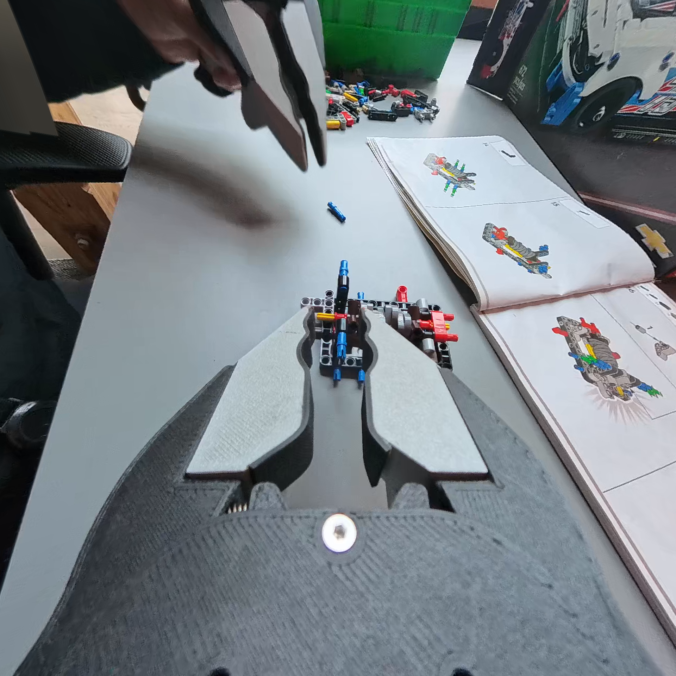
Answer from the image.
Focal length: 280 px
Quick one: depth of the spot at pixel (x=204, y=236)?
About 9.3 inches from the camera.

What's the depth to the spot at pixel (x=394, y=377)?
Somewhere near 3.6 inches.

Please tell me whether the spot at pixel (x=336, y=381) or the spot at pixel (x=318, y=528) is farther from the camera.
The spot at pixel (x=336, y=381) lies farther out.

